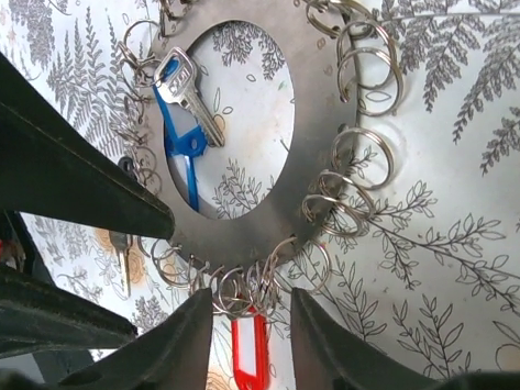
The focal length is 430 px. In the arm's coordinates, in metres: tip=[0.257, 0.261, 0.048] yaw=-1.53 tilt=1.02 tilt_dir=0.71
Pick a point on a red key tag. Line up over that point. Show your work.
Red key tag: pixel (250, 349)
Spot straight below the gripper: (313, 281)
Error right in the picture ≈ -0.038 m
Error up in the picture ≈ -0.039 m
Picture right, in the arm's axes = (cos(yaw), sin(yaw)) = (cos(-1.53), sin(-1.53)) = (0.041, -0.999)
Picture up, in the arm's axes = (-sin(yaw), cos(yaw)) = (0.999, 0.041)
Move = error right × picture right + error up × picture up = -0.038 × (0.041, -0.999) + (-0.039) × (0.999, 0.041) = (-0.041, 0.036) m
New position = tip + move = (0.257, 0.261) + (-0.041, 0.036) = (0.216, 0.297) m
Distance to move = √((-0.041)² + 0.036²) = 0.055 m
Already lined up (within 0.02 m)? 0.055 ≥ 0.02, so no
